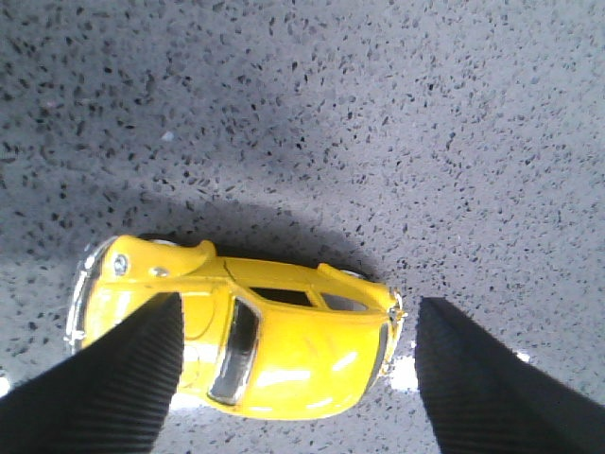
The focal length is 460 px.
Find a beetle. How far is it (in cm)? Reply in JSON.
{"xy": [288, 340], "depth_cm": 13.1}
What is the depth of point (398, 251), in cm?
19.0
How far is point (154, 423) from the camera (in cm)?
10.0
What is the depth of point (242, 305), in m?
0.128
